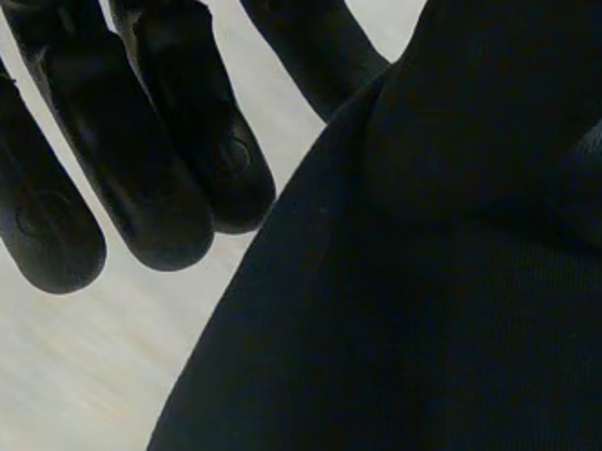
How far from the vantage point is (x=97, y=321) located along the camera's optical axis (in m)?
0.556

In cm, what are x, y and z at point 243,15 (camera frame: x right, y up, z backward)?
(-5.0, 18.1, -62.5)

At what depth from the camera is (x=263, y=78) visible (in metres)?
0.629

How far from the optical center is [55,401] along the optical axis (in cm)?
53.9

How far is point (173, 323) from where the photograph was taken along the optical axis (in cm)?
58.0

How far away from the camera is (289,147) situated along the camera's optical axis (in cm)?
63.2

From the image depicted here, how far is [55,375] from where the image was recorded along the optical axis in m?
0.540

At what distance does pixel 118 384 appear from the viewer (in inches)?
21.99

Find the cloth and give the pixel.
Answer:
[534,417]

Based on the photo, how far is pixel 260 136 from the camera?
625 millimetres
